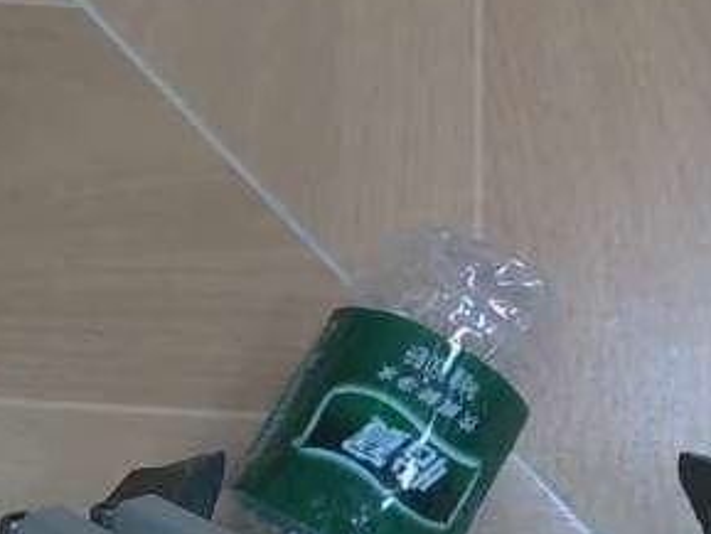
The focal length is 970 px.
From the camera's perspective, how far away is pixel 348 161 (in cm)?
31.9

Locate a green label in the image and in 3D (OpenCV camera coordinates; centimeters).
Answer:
(382, 436), at (0.6, 3.9, 22.5)

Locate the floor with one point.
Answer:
(3, 146)

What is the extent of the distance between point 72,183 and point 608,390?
0.181 m

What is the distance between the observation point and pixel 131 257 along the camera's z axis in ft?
0.999

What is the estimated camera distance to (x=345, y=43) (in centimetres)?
33.7

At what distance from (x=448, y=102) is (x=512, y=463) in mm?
124

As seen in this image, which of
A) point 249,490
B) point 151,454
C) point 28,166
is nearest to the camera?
point 249,490

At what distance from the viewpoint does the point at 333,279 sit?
11.94 inches

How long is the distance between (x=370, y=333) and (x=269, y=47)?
0.457 feet

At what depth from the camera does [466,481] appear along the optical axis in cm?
23.0

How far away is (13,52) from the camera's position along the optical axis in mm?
332

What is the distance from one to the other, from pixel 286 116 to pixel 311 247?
0.048 m

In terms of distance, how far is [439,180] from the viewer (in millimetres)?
318

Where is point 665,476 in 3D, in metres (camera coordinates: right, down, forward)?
(0.092, 0.062, 0.282)

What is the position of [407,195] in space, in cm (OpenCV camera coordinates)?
(1.7, -2.3, 31.5)

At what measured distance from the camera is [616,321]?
0.301m

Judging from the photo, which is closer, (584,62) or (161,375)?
(161,375)

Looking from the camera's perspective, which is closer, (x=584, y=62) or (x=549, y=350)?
(x=549, y=350)
